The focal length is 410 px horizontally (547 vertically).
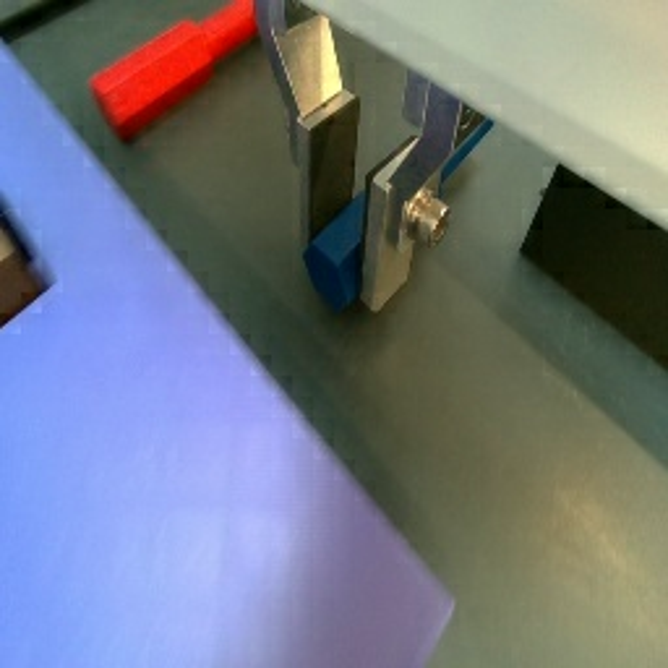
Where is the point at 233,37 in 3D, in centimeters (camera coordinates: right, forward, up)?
(-5.0, 21.8, 12.1)

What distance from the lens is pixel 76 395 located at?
0.085 meters

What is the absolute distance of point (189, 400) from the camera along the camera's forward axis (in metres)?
0.084

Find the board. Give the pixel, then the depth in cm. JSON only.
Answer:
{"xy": [157, 499], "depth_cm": 7.6}

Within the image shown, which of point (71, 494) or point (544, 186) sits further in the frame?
point (544, 186)

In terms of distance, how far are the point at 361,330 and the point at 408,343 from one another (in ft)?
0.059

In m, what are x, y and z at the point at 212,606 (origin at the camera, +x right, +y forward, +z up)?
(-0.019, 0.069, -0.034)

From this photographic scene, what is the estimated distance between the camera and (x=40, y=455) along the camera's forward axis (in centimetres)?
7.9

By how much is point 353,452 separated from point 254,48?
0.186 m

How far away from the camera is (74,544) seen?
73mm

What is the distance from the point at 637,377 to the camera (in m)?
0.148

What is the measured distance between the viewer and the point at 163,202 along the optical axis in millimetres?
182

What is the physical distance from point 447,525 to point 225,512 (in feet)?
0.258

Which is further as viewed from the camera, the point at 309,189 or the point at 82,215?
the point at 309,189

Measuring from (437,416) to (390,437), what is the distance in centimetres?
1.8

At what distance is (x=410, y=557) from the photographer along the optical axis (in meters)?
0.072

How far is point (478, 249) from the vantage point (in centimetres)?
17.2

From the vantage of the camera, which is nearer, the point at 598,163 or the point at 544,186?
the point at 598,163
